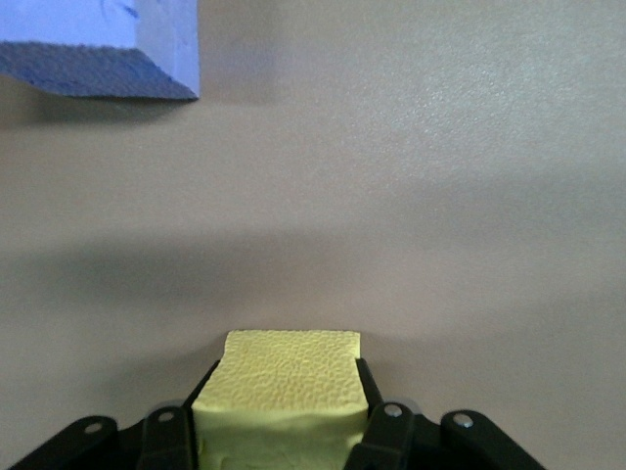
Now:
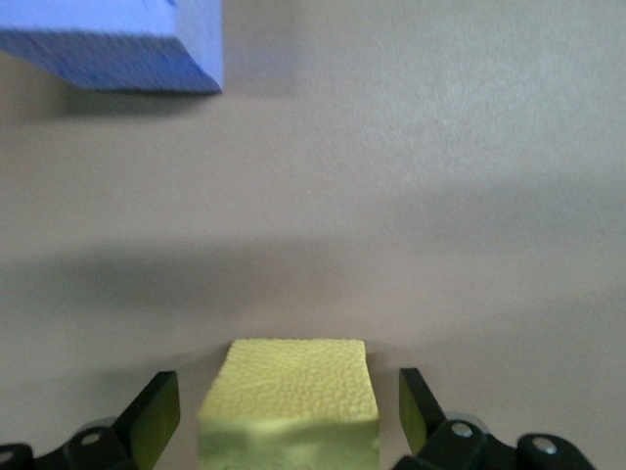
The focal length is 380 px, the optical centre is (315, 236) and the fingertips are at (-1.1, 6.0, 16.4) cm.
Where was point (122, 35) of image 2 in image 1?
[81, 47]
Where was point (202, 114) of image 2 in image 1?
[179, 120]
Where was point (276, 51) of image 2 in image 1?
[253, 57]
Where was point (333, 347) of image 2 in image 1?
[326, 338]
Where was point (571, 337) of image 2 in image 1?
[566, 336]
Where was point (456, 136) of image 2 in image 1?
[437, 144]
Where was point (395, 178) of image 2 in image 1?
[375, 187]
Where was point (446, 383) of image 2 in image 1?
[444, 379]
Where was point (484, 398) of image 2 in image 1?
[482, 394]
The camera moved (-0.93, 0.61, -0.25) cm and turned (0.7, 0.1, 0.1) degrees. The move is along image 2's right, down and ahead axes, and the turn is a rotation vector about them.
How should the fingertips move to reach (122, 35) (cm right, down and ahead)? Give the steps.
Match in image 1: (81, 47)
Lens distortion: small
Corrected for the turn = (81, 47) rotated by (-0.7, -0.1, -0.1) degrees = (81, 53)
Parallax in x = 81 - 122 = -41 px
Pixels from centre = 81 - 315 = -234 px
Depth = (focal length * move right - pixels from centre * move ahead) / parallax = (380 * (-0.93) - (-234) * (-0.25)) / (-41) = (-353.4 - 58.5) / (-41) = -411.9 / (-41) = 10.0 cm
Right of the camera ~ -5.2 cm
Down from the camera ~ -5.4 cm
From the fingertips = (right, down, depth) - fingertips = (-5.2, -5.4, 10.0) - (-1.1, 6.0, 16.4) = (-4.1, -11.4, -6.4) cm
Is that point where the fingertips would close? no
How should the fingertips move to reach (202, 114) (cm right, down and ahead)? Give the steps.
Match in image 1: (179, 120)
Lens distortion: small
Corrected for the turn = (179, 120) rotated by (-0.7, -0.1, -0.1) degrees = (179, 125)
Parallax in x = 179 - 202 = -23 px
Pixels from centre = 179 - 315 = -136 px
Depth = (focal length * move right - pixels from centre * move ahead) / parallax = (380 * (-0.93) - (-136) * (-0.25)) / (-23) = (-353.4 - 34) / (-23) = -387.4 / (-23) = 16.8 cm
Right of the camera = (x - centre x) * depth / focal length = (202 - 315) * 16.8 / 380 = -5.0 cm
Down from the camera = (y - centre y) * depth / focal length = (114 - 236) * 16.8 / 380 = -5.4 cm
From the fingertips = (right, down, depth) - fingertips = (-5.0, -5.4, 16.8) - (-1.1, 6.0, 16.4) = (-3.9, -11.4, 0.4) cm
Is that point where the fingertips would close? no
